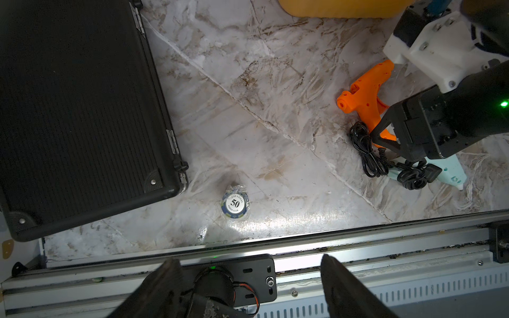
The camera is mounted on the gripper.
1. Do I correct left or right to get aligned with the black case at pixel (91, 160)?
Left
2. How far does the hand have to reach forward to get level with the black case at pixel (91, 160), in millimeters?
~132 millimeters
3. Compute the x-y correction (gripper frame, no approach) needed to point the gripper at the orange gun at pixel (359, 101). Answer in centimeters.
Right 17 centimeters, up 5 centimeters
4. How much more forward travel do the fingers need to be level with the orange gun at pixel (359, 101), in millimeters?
~229 millimeters
